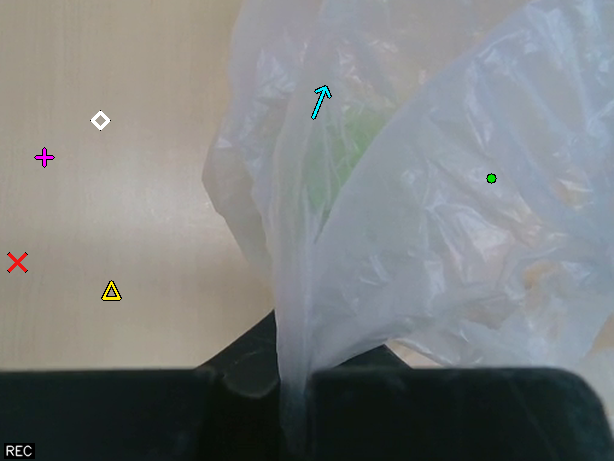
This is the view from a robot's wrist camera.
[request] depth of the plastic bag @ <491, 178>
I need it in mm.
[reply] 216 millimetres
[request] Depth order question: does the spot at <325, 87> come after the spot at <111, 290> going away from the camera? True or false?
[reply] false
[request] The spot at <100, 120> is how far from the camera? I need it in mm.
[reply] 263 millimetres
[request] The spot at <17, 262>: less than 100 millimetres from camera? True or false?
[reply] false
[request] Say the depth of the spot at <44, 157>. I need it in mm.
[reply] 260 millimetres
